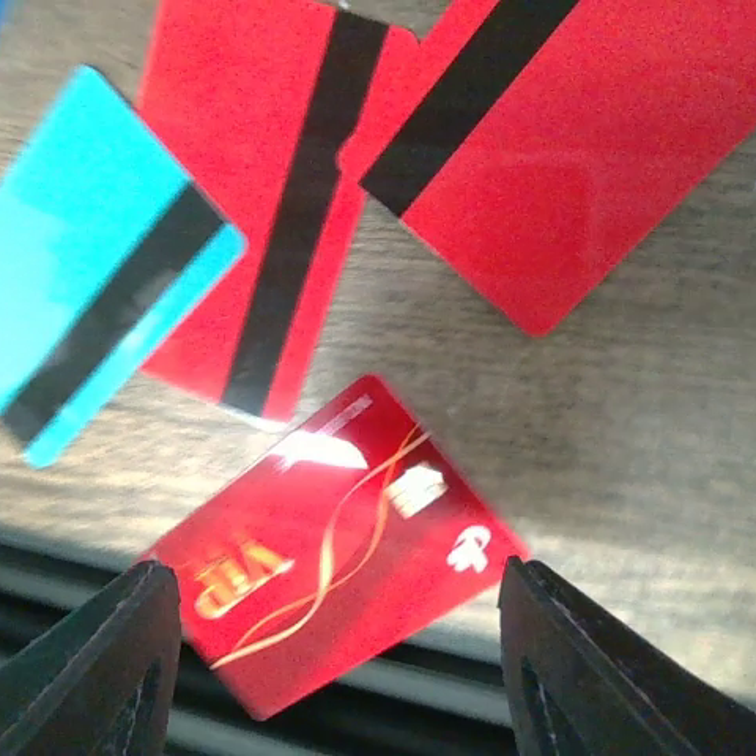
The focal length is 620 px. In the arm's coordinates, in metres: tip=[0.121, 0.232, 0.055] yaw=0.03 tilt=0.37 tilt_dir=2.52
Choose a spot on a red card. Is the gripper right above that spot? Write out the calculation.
Red card: at (352, 536)
Where the gripper would land: (396, 493)
Error right in the image ≈ -0.010 m
Error up in the image ≈ -0.012 m
Image right, in the arm's axes = (cos(yaw), sin(yaw)) = (cos(0.03), sin(0.03)) = (1.000, 0.030)
Image up, in the arm's axes = (-sin(yaw), cos(yaw)) = (-0.030, 1.000)
Move = error right · image right + error up · image up = -0.010 · (1.000, 0.030) + (-0.012) · (-0.030, 1.000) = (-0.010, -0.012) m
Goal = tip + move = (0.121, 0.232) + (-0.010, -0.012) = (0.111, 0.220) m
Length of the move = √((-0.010)² + (-0.012)²) = 0.016 m
Lined up (within 0.02 m)? 0.016 < 0.02, so yes
